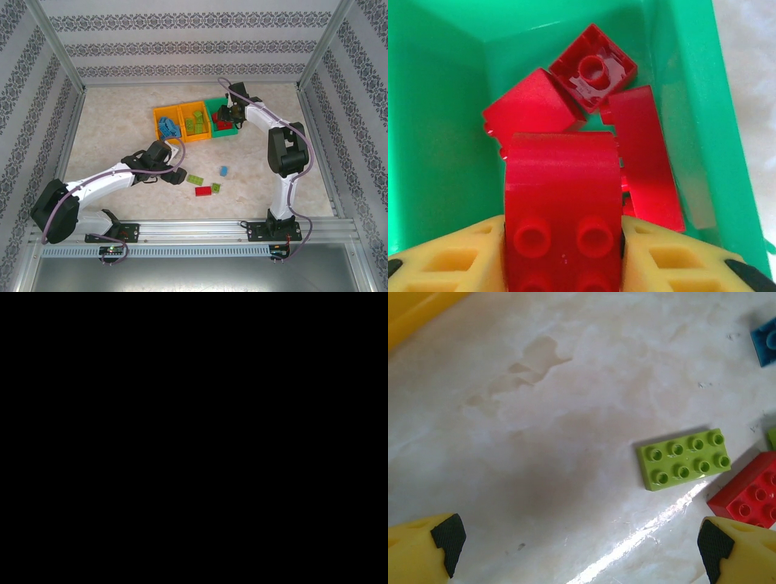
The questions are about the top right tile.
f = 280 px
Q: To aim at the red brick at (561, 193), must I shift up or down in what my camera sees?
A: up
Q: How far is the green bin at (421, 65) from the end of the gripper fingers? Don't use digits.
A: nine centimetres
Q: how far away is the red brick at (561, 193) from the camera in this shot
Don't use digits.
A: seven centimetres
